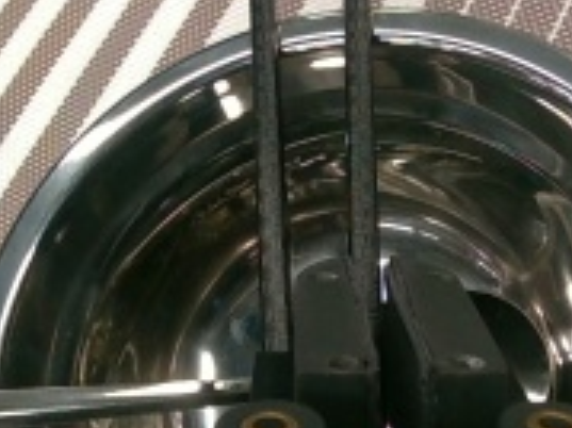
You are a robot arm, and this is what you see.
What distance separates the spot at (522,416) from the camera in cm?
7.0 cm
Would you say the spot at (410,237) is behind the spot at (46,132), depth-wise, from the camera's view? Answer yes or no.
No
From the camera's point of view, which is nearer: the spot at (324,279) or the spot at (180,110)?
The spot at (324,279)
